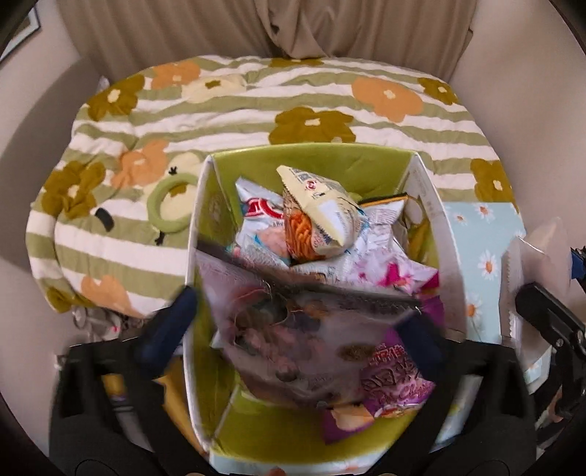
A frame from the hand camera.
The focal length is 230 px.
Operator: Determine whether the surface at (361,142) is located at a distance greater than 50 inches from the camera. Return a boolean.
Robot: False
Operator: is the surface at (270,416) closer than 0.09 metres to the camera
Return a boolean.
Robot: False
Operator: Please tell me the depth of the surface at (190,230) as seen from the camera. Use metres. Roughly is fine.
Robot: The depth is 0.19 metres.
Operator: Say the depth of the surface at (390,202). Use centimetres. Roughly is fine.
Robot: It's about 26 centimetres away.
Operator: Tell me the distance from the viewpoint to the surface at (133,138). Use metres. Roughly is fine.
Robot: The camera is 0.68 metres from the surface at (133,138).
